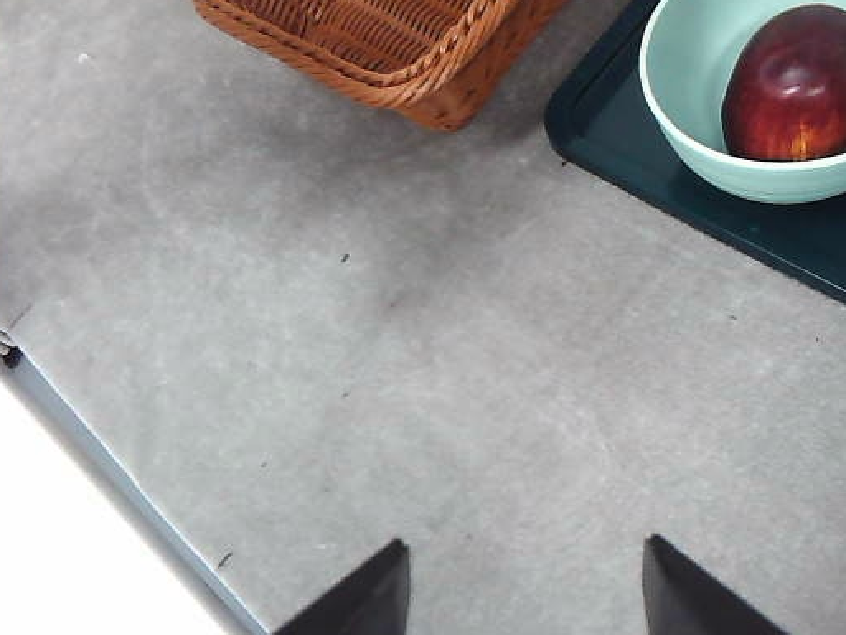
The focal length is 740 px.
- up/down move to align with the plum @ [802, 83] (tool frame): up 0.08 m
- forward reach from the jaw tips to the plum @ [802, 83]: 0.19 m
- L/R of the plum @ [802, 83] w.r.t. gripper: right
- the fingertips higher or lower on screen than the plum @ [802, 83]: lower
